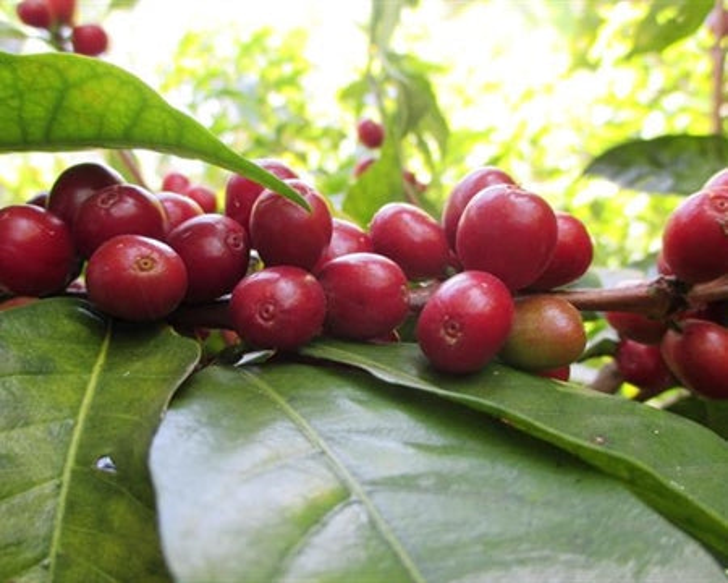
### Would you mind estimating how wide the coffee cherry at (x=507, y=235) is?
That'd be about 1.4 cm.

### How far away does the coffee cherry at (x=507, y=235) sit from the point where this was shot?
Estimated at 19.5 cm.

